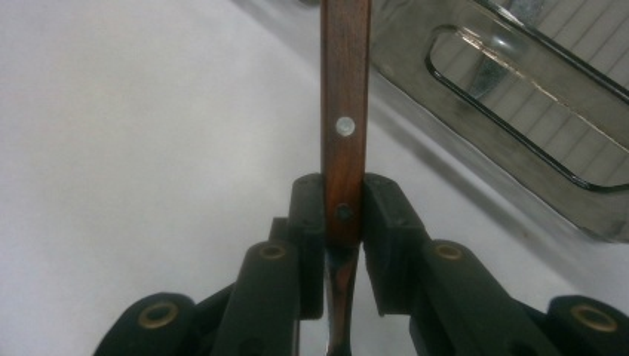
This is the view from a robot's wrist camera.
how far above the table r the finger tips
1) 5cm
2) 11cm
1) 5cm
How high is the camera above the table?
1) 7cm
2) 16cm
2) 16cm
